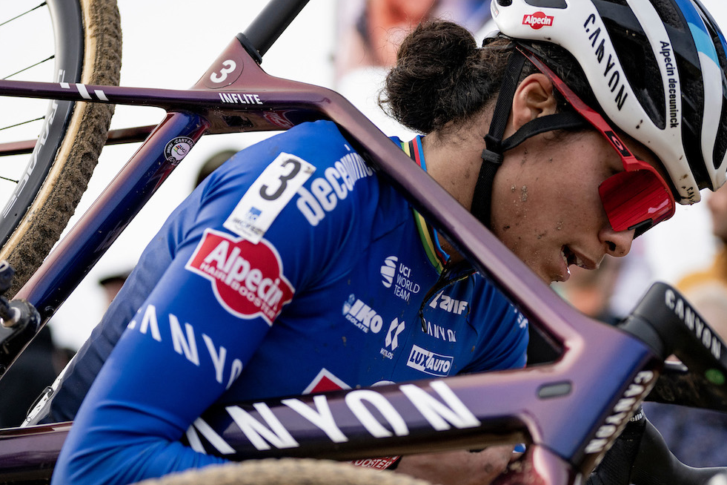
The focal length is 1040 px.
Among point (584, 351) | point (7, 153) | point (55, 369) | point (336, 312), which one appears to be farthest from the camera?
point (55, 369)

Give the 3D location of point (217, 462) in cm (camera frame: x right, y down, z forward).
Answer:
(-20, 30, 141)

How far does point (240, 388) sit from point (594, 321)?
0.58 meters

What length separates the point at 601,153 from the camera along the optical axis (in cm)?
187

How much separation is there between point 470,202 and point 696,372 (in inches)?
21.5

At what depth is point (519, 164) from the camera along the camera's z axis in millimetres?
1861

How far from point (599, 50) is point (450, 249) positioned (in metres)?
0.43

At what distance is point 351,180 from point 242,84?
46cm

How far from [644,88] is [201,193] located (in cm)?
79

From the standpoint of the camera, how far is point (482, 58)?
2.02m

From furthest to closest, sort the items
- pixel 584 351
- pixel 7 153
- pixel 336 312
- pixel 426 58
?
pixel 7 153, pixel 426 58, pixel 336 312, pixel 584 351

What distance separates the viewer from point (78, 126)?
231 cm

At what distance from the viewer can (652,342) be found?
1445mm

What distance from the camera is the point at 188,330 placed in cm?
145

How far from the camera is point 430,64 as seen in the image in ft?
6.78

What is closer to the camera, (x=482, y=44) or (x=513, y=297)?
(x=513, y=297)

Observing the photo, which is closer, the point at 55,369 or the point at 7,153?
the point at 7,153

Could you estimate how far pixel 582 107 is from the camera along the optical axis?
6.05ft

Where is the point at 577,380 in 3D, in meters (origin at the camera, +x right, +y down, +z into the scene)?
(0.30, 0.19, 1.42)

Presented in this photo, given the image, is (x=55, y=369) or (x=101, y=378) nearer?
(x=101, y=378)

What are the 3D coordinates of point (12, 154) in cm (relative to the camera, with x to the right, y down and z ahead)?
(-88, -22, 263)

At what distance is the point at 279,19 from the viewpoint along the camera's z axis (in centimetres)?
228

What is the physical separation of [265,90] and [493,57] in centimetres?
44
